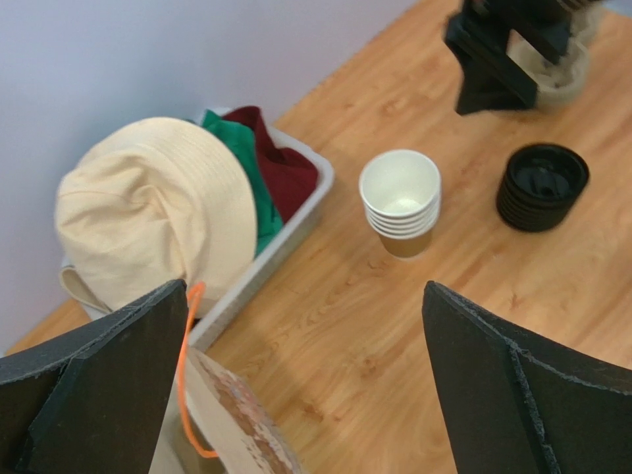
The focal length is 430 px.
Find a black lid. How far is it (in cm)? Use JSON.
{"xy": [547, 172], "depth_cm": 51.9}
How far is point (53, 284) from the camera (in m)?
0.680
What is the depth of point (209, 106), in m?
0.673
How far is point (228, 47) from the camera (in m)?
0.631
